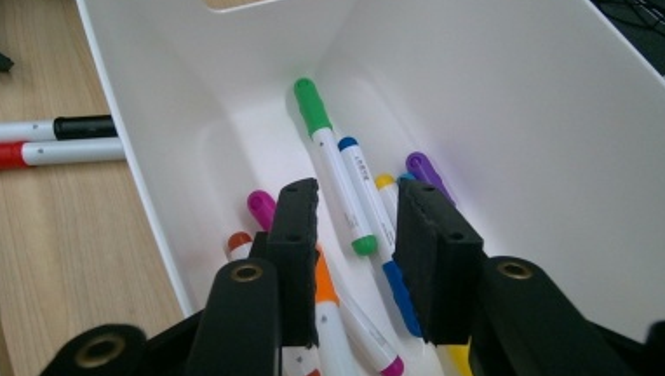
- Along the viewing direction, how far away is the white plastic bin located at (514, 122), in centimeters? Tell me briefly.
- 21.0 centimetres or so.
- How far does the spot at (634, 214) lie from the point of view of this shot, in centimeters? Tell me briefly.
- 17.3 centimetres, roughly.
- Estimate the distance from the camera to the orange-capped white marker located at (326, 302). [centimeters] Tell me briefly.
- Maybe 21.4 centimetres.
